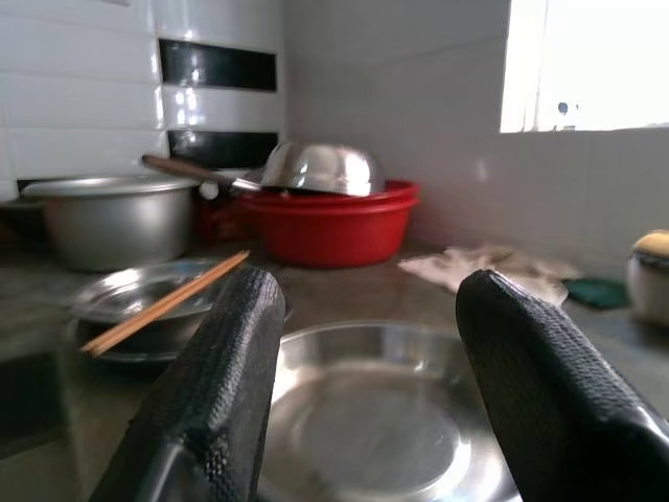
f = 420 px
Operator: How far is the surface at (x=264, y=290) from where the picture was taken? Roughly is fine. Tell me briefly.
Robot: 9 centimetres.
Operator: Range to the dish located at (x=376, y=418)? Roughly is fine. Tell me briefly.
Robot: That's 27 centimetres.
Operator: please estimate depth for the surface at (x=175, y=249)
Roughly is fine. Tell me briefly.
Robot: That's 66 centimetres.
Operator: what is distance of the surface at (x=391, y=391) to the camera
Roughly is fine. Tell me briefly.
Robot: 30 centimetres from the camera.
